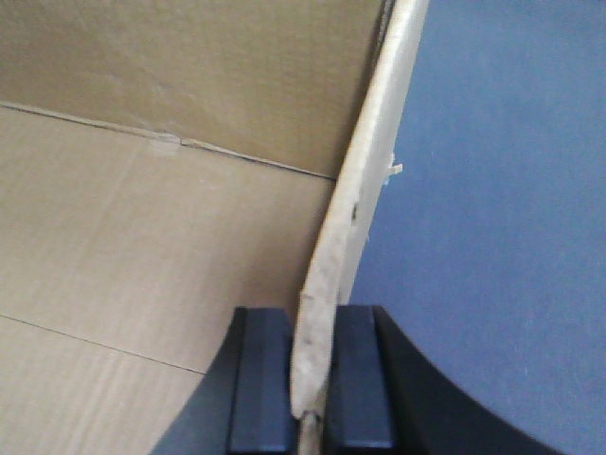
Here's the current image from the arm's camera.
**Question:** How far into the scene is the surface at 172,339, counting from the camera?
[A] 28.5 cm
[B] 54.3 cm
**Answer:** [A]

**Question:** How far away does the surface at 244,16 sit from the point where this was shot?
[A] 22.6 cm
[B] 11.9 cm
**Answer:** [A]

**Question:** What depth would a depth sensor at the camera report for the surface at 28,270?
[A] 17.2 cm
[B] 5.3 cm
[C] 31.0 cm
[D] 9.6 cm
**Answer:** [C]

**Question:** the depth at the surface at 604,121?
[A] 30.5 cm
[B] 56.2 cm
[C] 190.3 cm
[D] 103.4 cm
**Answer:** [B]

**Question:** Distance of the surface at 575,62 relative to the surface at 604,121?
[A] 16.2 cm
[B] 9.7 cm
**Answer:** [B]

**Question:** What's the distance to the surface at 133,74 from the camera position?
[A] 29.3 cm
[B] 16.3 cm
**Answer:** [A]

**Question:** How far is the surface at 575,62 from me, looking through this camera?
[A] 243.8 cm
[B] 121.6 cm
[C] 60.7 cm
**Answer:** [C]

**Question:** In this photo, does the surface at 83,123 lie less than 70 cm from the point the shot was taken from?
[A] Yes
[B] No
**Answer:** [A]

